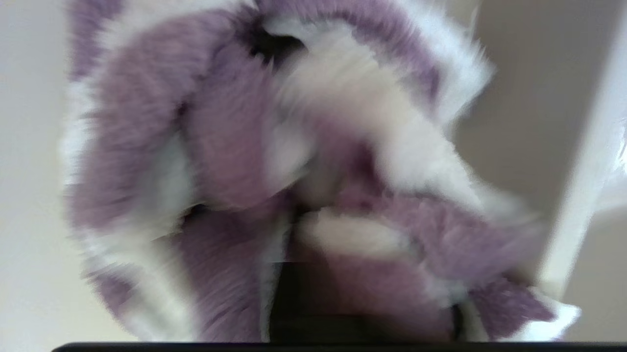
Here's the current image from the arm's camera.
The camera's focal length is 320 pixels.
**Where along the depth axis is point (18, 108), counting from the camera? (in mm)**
110 millimetres from the camera.

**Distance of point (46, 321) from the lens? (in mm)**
Roughly 137 millimetres.

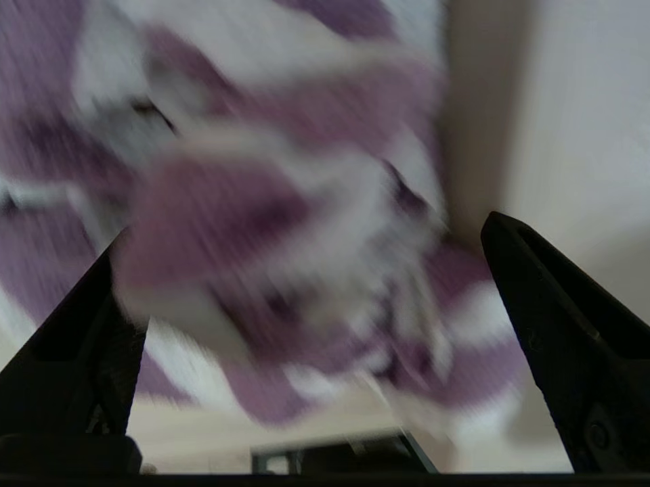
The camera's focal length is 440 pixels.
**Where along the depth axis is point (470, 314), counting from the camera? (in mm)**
139 millimetres from the camera.

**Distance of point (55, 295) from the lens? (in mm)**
Roughly 123 millimetres.

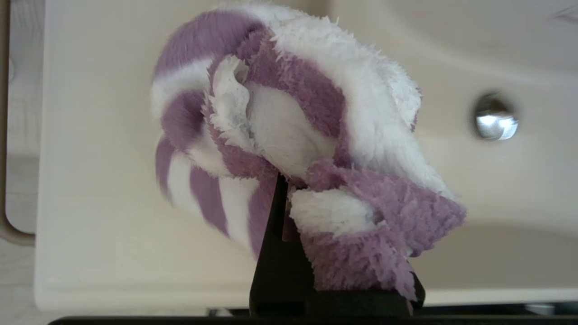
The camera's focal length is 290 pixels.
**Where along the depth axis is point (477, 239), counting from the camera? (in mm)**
388 millimetres from the camera.

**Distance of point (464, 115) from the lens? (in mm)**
Roughly 410 millimetres.

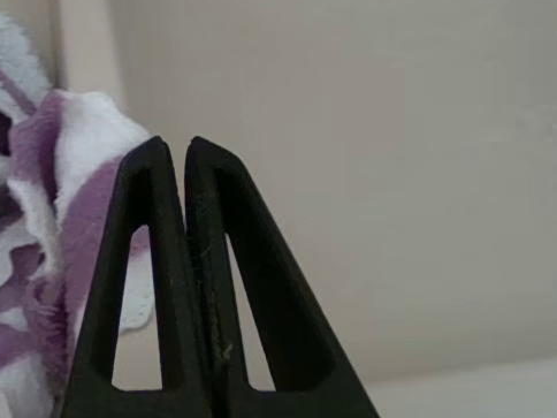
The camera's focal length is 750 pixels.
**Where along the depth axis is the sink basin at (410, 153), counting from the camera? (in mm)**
343 millimetres from the camera.

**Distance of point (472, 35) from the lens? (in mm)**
Roughly 403 millimetres.

